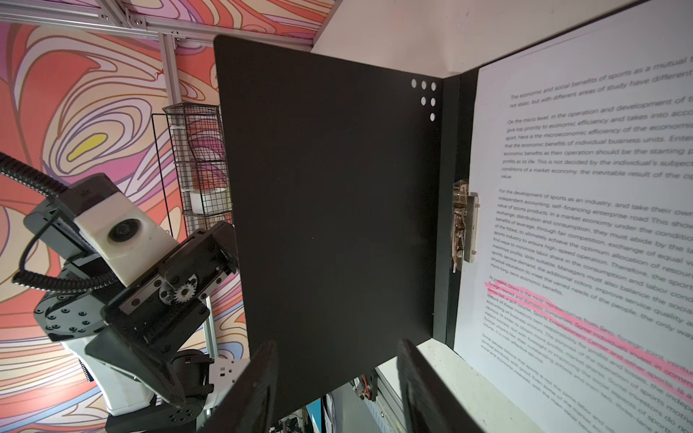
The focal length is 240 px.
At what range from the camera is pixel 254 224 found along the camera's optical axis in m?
0.185

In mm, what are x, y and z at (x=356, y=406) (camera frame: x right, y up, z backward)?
(55, -484, -653)

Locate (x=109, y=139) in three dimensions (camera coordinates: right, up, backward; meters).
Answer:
(-0.555, 0.173, -0.597)

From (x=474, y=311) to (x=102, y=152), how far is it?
32.77 inches

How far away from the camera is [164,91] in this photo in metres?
0.627

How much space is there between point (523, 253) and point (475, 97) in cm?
14.9

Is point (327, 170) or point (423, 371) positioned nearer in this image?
point (423, 371)

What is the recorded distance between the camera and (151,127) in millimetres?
627

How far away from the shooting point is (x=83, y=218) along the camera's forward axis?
0.173 m

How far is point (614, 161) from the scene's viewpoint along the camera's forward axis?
0.162m

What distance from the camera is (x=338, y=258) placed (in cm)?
23.4

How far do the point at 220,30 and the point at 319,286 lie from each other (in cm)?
73.2

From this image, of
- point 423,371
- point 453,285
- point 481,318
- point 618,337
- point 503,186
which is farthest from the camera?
point 453,285

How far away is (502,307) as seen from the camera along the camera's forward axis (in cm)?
24.4

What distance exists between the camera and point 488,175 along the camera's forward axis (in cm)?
24.3

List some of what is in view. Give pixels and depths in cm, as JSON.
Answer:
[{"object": "clip", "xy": [465, 224], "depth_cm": 27.4}]

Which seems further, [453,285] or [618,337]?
[453,285]

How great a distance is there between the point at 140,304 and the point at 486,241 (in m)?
0.334
